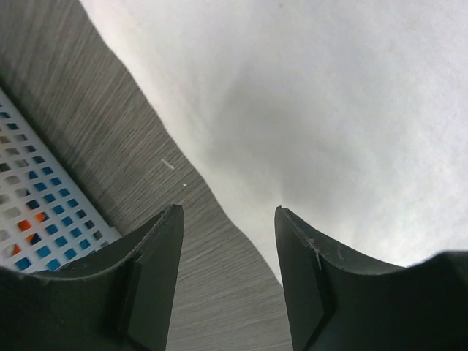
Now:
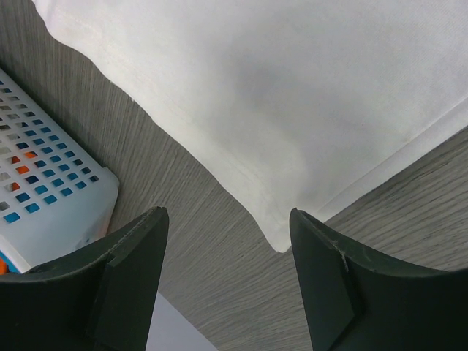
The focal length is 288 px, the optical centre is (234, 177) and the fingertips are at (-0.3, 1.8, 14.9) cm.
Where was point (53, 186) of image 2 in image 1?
[55, 246]
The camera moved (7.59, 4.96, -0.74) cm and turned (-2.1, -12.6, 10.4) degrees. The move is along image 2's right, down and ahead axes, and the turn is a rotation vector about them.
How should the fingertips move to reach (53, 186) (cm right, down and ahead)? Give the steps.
Same point in image 1: (55, 246)
Lens distortion: small
Corrected for the turn = (55, 246) rotated by (2.1, 12.6, -10.4) degrees = (147, 251)
Shift in x = 147 - 53 = 94 px
Pixels from centre = 147 - 234 = -87 px
Depth = (focal length * move right - pixels from centre * move ahead) / shift = (288 * 7.59 - (-87) * (-0.74)) / 94 = (2185.92 - 64.38) / 94 = 2121.54 / 94 = 22.6 cm
Right of the camera ≈ -14.4 cm
Down from the camera ≈ 0.7 cm
From the fingertips = (right, down, depth) - fingertips = (-14.4, 0.7, 22.6) - (-0.3, 1.8, 14.9) = (-14.1, -1.1, 7.7) cm
Would the fingertips close on that exact spot? no
